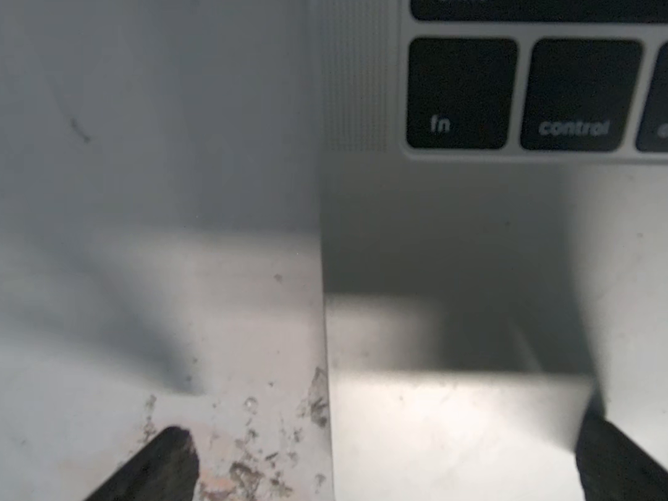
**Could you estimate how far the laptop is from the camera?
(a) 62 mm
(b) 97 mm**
a

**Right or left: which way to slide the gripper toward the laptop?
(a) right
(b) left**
a

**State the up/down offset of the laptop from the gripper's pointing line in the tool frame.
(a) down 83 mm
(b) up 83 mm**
b

